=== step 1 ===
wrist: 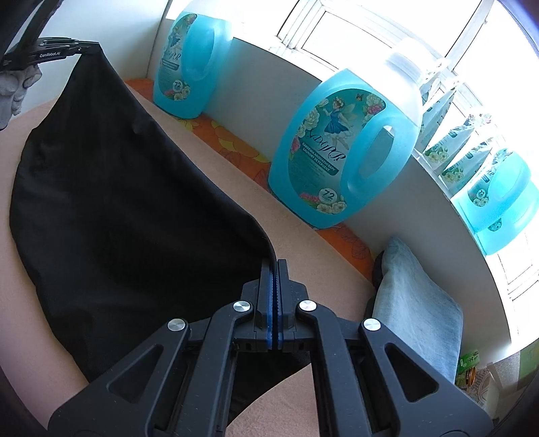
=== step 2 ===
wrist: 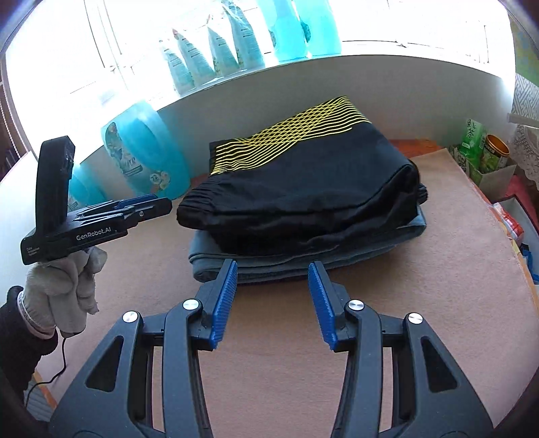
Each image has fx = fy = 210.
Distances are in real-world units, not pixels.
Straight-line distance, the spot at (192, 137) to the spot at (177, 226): 7.3 in.
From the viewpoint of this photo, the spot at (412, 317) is 2.4 in away.
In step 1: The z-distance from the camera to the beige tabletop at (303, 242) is 11.8 in.
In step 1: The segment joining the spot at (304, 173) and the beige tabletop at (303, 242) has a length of 4.0 in.
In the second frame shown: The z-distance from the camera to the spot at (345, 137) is 8.6 in.
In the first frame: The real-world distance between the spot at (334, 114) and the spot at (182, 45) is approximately 12.0 in.
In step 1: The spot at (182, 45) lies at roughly 10.4 in from the camera.
